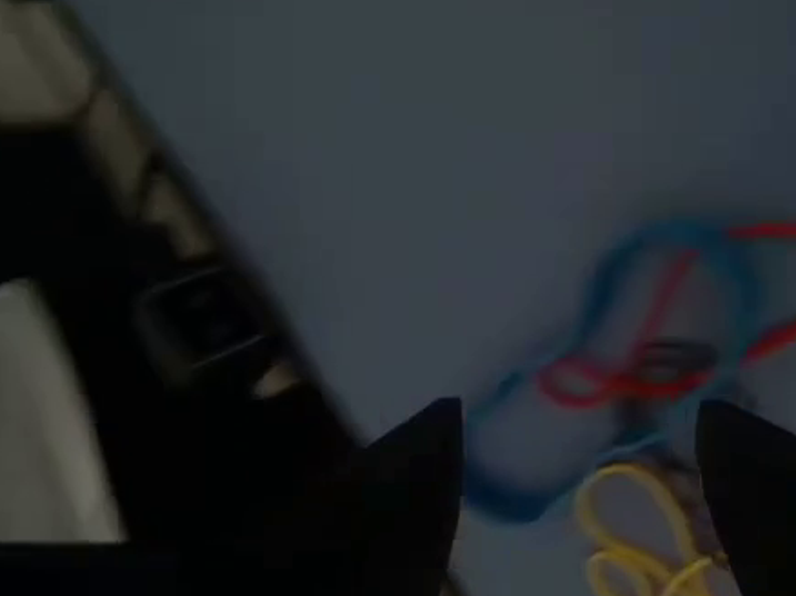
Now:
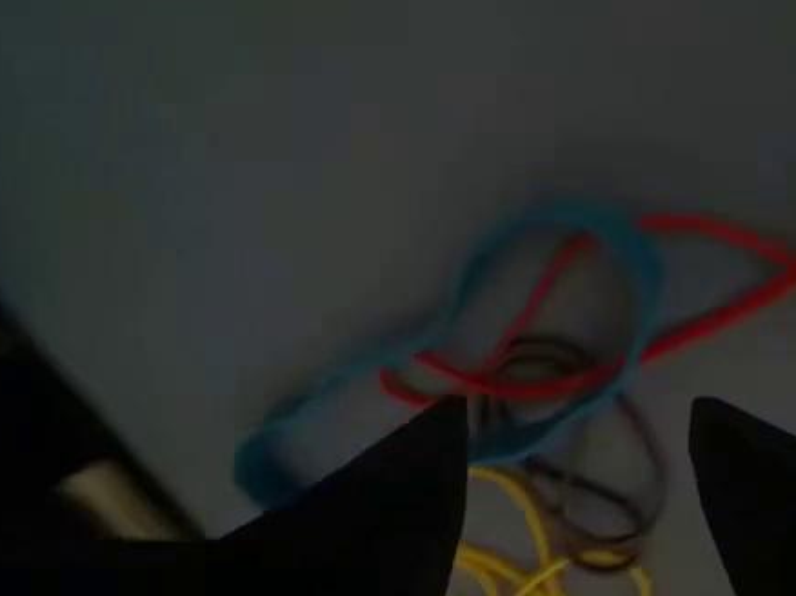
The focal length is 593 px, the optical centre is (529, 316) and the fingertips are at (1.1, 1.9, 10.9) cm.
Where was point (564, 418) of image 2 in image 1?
[685, 412]
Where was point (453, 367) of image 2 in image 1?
[595, 372]
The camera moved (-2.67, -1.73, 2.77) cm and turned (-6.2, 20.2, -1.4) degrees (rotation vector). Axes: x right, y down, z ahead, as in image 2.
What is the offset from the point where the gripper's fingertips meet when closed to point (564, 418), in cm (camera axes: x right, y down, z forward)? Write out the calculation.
Same point in image 1: (685, 412)
Lens distortion: small
Corrected for the turn = (685, 412) rotated by (6.2, -20.2, 1.4) degrees = (470, 346)
Shift in x = 470 − 564 = -94 px
Pixels from centre = 470 − 529 = -59 px
Depth = (focal length × move right − pixels from centre × move ahead) ÷ shift = (593 × (-2.67) − (-59) × 2.77) ÷ (-94) = (-1583.31 − (-163.43)) ÷ (-94) = -1419.88 ÷ (-94) = 15.1 cm
Right of the camera = (x − centre x) × depth ÷ focal length = (564 − 529) × 15.1 ÷ 593 = 0.9 cm
Down from the camera = (y − centre y) × depth ÷ focal length = (418 − 316) × 15.1 ÷ 593 = 2.6 cm
Offset = (right, down, depth) − fingertips = (0.9, 2.6, 15.1) − (1.1, 1.9, 10.9) = (-0.2, 0.7, 4.2) cm
If I closed now, would that point be between the fingertips? no
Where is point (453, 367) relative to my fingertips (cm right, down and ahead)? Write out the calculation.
Same point in image 1: (595, 372)
Lens distortion: small
Corrected for the turn = (595, 372) rotated by (6.2, -20.2, 1.4) degrees = (382, 307)
Shift in x = 382 − 453 = -71 px
Pixels from centre = 382 − 529 = -147 px
Depth = (focal length × move right − pixels from centre × move ahead) ÷ shift = (593 × (-2.67) − (-147) × 2.77) ÷ (-71) = (-1583.31 − (-407.19)) ÷ (-71) = -1176.12 ÷ (-71) = 16.6 cm
Right of the camera = (x − centre x) × depth ÷ focal length = (453 − 529) × 16.6 ÷ 593 = -2.1 cm
Down from the camera = (y − centre y) × depth ÷ focal length = (367 − 316) × 16.6 ÷ 593 = 1.4 cm
Offset = (right, down, depth) − fingertips = (-2.1, 1.4, 16.6) − (1.1, 1.9, 10.9) = (-3.2, -0.5, 5.7) cm
If I closed now, would that point be between the fingertips? no
